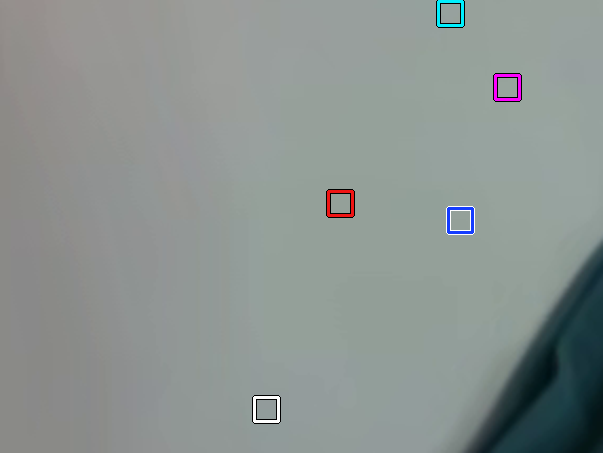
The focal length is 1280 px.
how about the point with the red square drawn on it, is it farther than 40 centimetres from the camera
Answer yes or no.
no

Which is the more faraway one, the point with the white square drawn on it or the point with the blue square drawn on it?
the point with the blue square drawn on it

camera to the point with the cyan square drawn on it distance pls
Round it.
approximately 31 centimetres

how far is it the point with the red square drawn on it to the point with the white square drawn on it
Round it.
approximately 5 centimetres

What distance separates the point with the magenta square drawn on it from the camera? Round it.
approximately 31 centimetres

